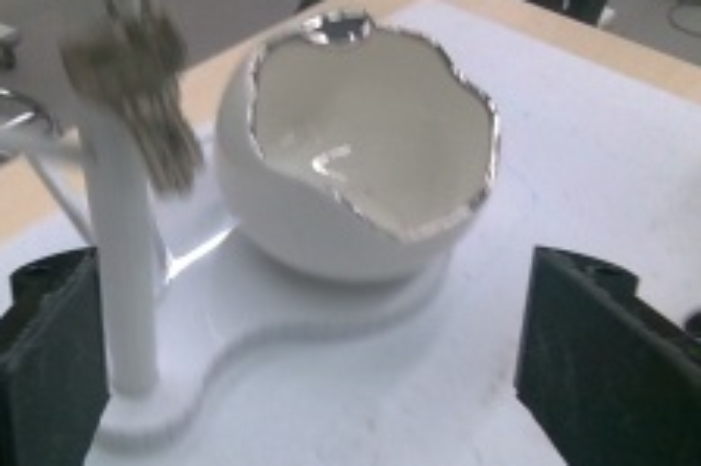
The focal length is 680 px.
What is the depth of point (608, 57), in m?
0.595
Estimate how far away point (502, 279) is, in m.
0.377
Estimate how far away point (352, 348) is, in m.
0.335
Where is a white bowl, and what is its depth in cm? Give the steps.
Position in the image: (358, 123)
Edge pixels: (307, 273), (398, 30)
Apparent size = √((398 - 307)² + (273 - 30)²) = 259 px
Real size ≈ 13.1 cm
Distance from the camera = focal length · real size / apparent size = 680 · 13.1 / 259 = 34.4 cm
